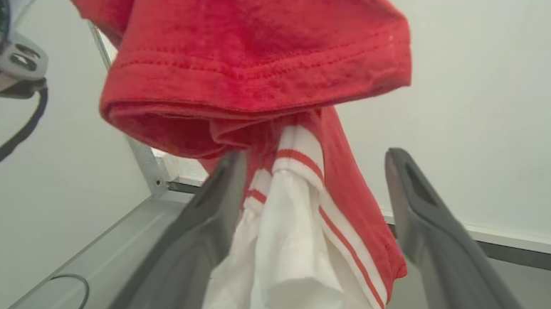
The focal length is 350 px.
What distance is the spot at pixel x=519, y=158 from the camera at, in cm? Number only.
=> 50.6
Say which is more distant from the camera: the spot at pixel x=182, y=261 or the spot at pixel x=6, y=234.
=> spot at pixel x=6, y=234
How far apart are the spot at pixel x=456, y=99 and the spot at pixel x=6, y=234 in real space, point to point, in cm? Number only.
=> 87.5
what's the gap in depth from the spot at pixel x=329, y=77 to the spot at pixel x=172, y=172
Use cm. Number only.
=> 92.3
